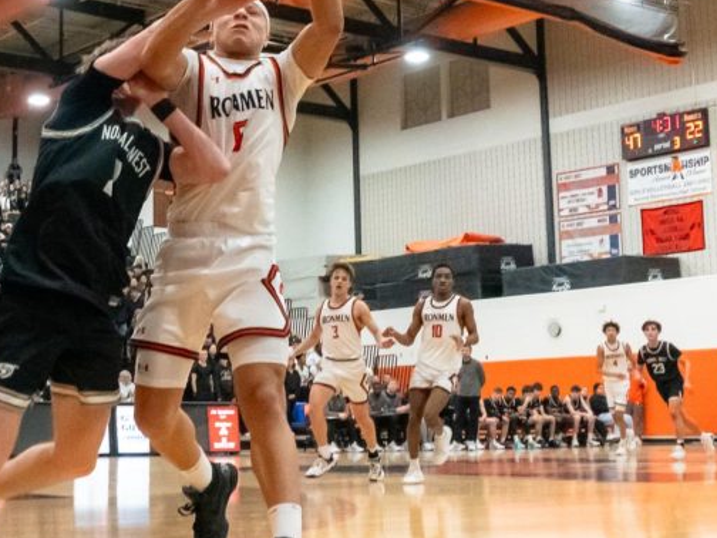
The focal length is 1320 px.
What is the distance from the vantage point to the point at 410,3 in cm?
2557

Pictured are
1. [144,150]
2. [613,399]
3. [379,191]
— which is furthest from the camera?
[379,191]

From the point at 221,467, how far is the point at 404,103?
27.4 meters

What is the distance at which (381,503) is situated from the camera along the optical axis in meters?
8.57

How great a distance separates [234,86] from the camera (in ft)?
13.8

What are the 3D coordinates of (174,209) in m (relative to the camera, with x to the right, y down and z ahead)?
(-0.59, -0.19, 4.17)

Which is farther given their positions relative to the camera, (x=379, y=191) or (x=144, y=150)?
(x=379, y=191)

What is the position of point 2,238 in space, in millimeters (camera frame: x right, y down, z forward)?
(-7572, -632, 27508)

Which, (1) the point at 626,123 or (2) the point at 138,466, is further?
(1) the point at 626,123

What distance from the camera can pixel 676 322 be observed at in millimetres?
24793

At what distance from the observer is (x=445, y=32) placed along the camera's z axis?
80.3ft

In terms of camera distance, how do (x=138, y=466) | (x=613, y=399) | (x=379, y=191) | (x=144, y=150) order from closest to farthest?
1. (x=144, y=150)
2. (x=138, y=466)
3. (x=613, y=399)
4. (x=379, y=191)

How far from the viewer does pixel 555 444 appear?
23.4 meters

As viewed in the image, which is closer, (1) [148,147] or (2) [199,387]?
(1) [148,147]

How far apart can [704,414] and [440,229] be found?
793cm

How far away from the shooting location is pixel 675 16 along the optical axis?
72.0ft

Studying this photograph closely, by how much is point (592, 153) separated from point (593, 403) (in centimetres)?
575

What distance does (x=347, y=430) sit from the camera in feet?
72.1

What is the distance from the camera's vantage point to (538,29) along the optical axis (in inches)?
1126

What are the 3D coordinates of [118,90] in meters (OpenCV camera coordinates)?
(-0.72, -0.54, 3.90)

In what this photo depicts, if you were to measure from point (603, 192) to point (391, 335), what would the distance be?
16.2 m

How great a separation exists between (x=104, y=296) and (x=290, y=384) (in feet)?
59.1

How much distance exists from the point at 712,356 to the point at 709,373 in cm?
31
